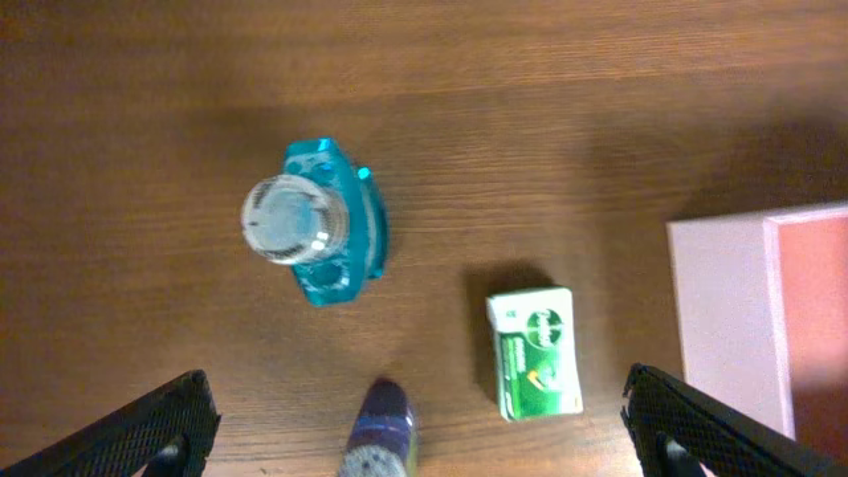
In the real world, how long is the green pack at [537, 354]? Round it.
4 inches.

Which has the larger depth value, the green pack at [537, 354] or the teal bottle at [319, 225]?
The green pack.

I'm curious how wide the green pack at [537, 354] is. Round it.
2 inches.

